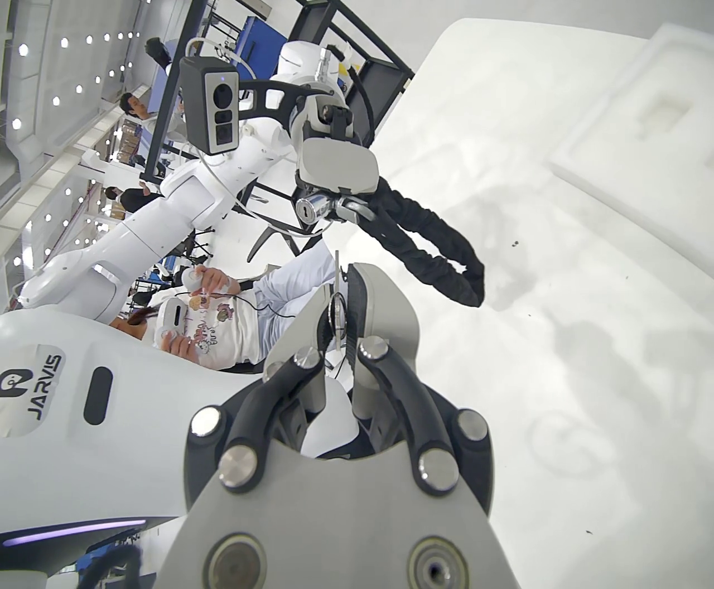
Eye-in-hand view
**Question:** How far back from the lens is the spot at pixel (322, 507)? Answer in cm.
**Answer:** Roughly 5.3 centimeters from the viewpoint.

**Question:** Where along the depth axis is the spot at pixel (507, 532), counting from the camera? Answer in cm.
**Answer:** Roughly 31.9 centimeters.

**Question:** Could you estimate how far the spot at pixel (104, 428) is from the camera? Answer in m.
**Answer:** 0.258 meters from the camera.

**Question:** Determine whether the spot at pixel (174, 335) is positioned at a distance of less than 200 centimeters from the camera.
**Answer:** yep

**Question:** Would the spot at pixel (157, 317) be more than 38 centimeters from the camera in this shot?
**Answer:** yep

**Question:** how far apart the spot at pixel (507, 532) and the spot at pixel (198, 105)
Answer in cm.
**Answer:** Just about 57.9 centimeters.

